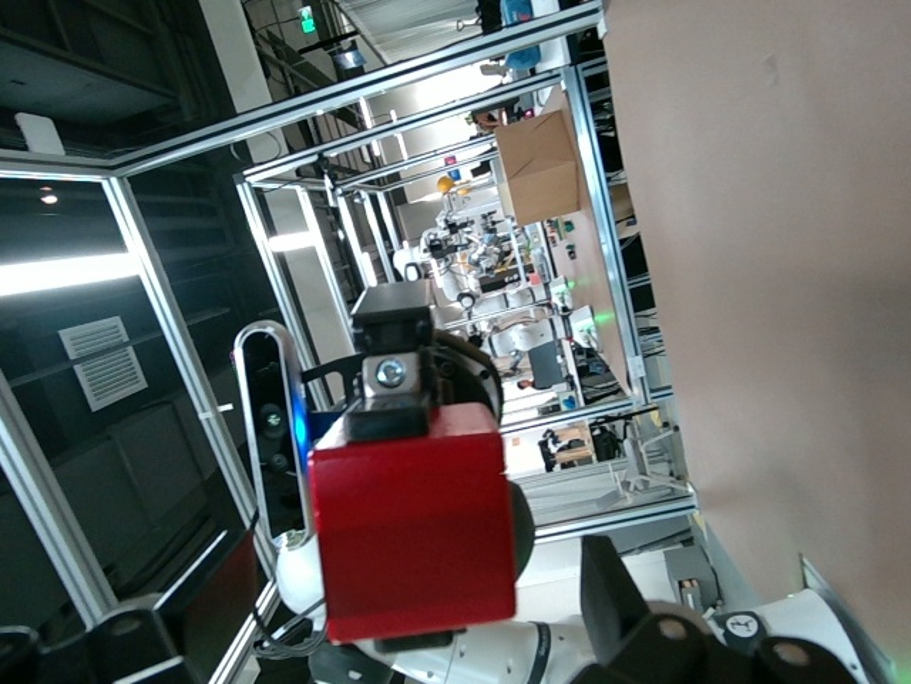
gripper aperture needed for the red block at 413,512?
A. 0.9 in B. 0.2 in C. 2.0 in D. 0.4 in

C

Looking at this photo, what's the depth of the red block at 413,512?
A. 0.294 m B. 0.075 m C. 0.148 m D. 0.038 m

C

